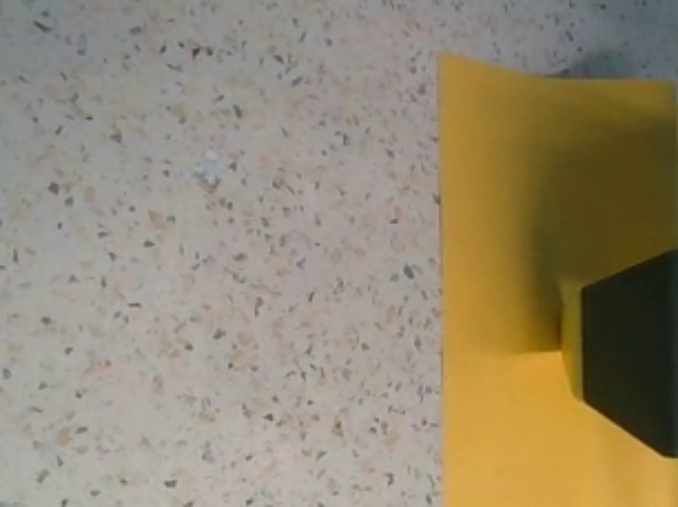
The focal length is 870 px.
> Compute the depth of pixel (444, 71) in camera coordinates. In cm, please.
27.9
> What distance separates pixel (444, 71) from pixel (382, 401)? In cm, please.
10.7
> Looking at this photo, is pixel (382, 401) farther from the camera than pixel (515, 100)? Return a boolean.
false
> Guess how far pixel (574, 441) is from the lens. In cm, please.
30.7
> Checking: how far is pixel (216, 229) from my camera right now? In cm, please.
22.4
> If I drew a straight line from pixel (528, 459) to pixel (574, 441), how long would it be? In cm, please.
2.5
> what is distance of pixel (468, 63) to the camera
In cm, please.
28.6
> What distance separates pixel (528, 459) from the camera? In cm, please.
29.3
